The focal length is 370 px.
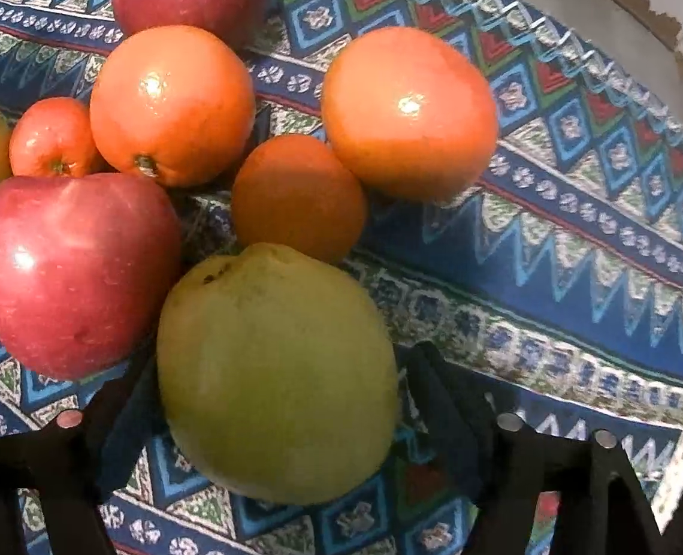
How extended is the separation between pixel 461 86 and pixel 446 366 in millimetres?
85

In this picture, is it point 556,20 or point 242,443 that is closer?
point 242,443

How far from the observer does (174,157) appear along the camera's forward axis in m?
0.101

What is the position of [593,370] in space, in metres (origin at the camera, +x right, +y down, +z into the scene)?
(0.120, 0.045, 0.141)

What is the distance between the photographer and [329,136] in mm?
114

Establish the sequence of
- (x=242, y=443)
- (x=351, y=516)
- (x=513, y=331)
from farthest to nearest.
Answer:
(x=513, y=331) > (x=351, y=516) > (x=242, y=443)

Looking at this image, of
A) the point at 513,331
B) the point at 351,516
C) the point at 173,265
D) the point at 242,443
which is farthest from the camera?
the point at 513,331

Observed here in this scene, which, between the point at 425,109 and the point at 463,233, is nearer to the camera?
the point at 425,109

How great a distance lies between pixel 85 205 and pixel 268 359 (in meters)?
0.059

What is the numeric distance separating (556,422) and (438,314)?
7.7 cm

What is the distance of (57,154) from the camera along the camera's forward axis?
101mm

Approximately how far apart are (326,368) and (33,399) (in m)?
0.133

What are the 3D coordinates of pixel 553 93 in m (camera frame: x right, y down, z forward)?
(0.117, -0.093, 0.155)

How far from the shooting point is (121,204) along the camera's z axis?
0.081 m

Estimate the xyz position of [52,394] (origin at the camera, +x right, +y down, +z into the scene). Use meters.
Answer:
(-0.117, 0.052, 0.114)

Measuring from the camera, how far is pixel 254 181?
0.354ft

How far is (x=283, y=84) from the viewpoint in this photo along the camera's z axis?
0.496 ft

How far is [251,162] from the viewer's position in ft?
0.364

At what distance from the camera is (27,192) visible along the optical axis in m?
0.069

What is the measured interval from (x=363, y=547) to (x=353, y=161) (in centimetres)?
14.6

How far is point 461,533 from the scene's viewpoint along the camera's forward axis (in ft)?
0.407

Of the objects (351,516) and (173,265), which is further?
(351,516)

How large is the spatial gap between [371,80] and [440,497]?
0.511ft
